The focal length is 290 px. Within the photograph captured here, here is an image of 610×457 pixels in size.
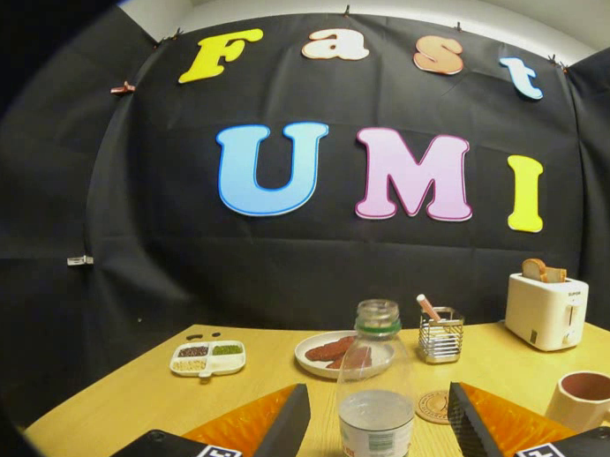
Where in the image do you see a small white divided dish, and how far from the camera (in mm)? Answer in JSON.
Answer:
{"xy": [207, 357], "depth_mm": 490}

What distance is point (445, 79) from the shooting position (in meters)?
0.818

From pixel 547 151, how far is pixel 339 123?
79.2cm

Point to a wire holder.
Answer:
(440, 335)

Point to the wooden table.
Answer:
(131, 409)

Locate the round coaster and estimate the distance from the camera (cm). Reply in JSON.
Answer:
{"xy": [435, 407], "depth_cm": 29.2}

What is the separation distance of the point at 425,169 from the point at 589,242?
808 mm

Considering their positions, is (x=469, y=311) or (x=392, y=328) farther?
(x=469, y=311)

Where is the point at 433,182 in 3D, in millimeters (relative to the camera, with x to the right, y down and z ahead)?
(355, -163, 764)

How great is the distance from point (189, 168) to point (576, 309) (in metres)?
1.045

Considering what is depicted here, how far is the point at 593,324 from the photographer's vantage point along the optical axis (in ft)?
2.113

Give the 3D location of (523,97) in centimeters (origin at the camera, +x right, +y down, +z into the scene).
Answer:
(78.9, -66.3, 80.4)

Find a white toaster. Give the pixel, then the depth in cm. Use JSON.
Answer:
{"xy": [547, 310], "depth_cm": 39.4}

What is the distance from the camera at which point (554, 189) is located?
76.6 centimetres

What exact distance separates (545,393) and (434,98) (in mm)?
973

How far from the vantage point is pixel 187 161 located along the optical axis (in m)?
0.799

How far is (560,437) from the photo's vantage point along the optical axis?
42 millimetres

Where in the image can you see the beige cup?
(585, 400)

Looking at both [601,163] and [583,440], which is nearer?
[583,440]

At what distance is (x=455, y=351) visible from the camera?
429mm

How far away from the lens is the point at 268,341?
0.624 metres

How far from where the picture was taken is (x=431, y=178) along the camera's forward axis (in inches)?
30.06

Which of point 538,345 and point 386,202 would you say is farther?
point 386,202
